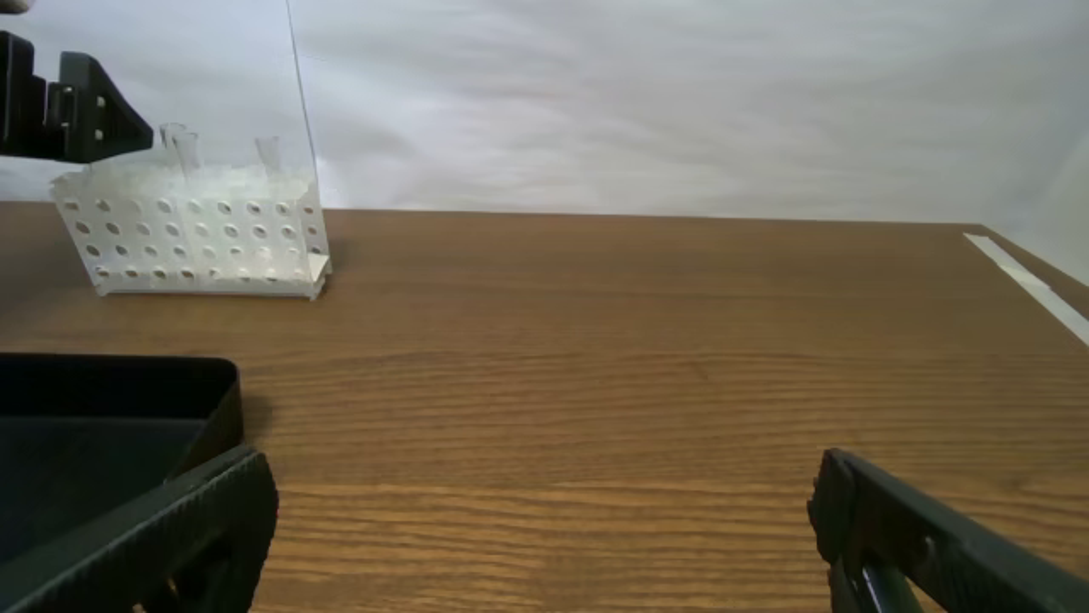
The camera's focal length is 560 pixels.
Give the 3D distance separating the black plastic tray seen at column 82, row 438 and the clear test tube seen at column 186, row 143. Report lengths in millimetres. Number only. 250
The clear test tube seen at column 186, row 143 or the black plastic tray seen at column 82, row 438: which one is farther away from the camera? clear test tube
